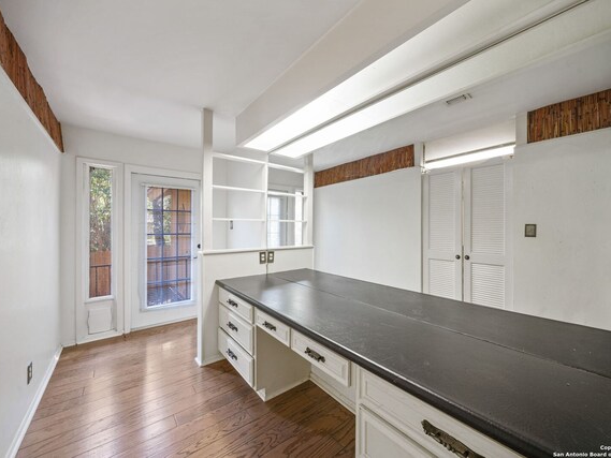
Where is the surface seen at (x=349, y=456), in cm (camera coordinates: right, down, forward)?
(25, 128, 142)

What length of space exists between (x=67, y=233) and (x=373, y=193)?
12.2ft

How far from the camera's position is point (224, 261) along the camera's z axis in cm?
236

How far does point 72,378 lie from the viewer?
2099 millimetres

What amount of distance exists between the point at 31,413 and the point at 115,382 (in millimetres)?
479

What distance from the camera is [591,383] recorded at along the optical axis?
0.77 meters

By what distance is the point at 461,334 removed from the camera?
1120 mm

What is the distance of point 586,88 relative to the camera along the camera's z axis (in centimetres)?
191

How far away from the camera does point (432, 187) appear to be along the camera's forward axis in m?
2.98

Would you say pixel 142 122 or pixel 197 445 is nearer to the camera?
pixel 197 445

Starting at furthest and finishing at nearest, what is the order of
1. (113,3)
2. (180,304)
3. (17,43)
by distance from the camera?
(180,304) > (17,43) > (113,3)

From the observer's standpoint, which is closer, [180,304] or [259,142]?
[259,142]

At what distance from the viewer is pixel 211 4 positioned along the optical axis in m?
1.21

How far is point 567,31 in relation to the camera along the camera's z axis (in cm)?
100

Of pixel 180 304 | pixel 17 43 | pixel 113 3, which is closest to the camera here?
pixel 113 3

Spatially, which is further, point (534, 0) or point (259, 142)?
point (259, 142)

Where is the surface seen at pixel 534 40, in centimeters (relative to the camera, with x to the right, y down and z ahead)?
(94, -77, 104)

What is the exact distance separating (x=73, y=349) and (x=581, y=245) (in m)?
4.82

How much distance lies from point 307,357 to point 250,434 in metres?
0.79

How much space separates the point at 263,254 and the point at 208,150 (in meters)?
1.12

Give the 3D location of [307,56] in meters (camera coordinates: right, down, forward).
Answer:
(0.01, -1.07, 1.55)

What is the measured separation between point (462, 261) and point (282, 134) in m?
2.29

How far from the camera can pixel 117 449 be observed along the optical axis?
1422 mm
